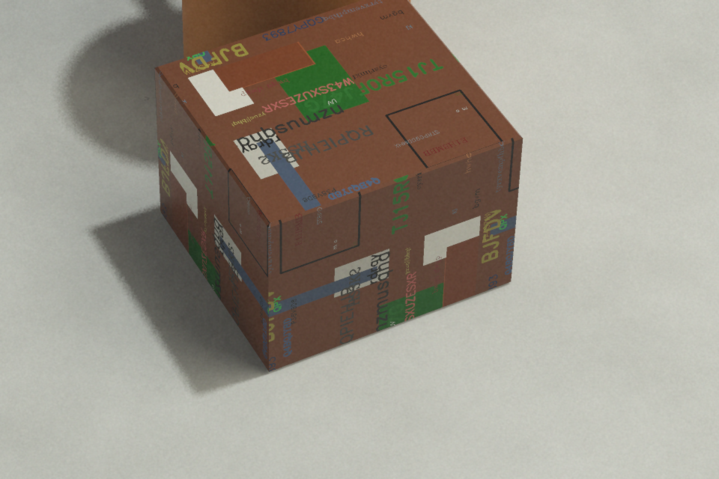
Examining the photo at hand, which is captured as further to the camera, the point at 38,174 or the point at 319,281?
the point at 38,174

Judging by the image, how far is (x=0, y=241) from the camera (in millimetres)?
850

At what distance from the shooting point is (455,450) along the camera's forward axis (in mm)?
794

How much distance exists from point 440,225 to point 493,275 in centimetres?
3.6

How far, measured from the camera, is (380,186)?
783 millimetres

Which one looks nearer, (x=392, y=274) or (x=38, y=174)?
(x=392, y=274)

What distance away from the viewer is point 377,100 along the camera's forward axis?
80.8cm

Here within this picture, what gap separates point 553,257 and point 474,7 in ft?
0.39

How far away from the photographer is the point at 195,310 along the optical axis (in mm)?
831

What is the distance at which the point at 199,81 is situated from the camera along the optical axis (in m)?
0.81

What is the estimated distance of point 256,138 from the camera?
0.80m

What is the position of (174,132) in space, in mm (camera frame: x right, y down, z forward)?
(-55, -32, 820)

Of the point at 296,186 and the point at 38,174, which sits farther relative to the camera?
the point at 38,174

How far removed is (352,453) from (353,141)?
89 millimetres

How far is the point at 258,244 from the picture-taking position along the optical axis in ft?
2.57

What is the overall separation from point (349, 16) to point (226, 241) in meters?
0.08

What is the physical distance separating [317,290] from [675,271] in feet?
0.39

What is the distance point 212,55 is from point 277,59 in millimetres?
19

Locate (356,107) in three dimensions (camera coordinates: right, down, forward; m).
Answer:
(-0.001, -0.038, 0.806)

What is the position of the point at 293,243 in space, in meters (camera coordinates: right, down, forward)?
(-0.018, 0.001, 0.781)

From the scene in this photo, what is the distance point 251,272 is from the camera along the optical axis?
2.617ft
